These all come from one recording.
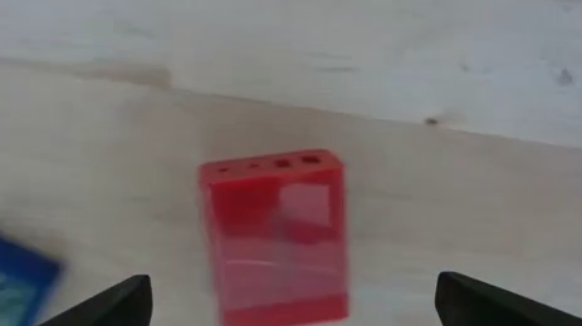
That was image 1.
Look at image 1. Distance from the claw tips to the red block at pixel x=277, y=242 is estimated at 1.9 centimeters.
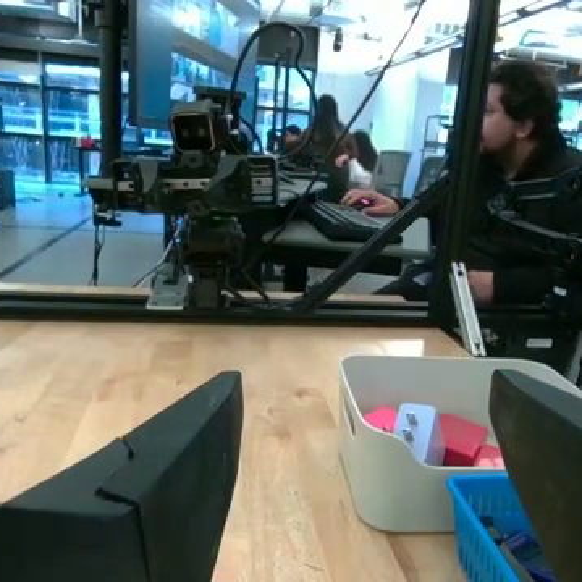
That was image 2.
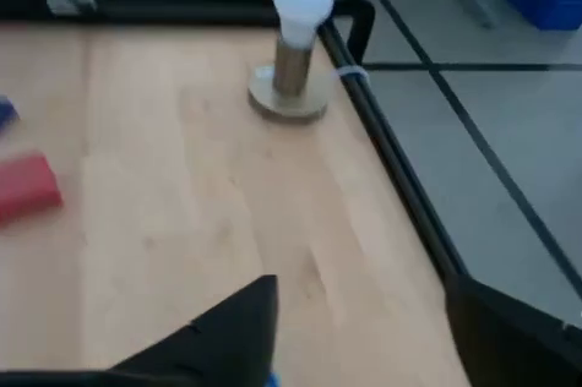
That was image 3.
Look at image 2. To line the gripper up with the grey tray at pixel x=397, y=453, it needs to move 4.2 centimeters to the right.
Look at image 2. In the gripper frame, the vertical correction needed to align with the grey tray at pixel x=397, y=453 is 16.0 centimeters down.
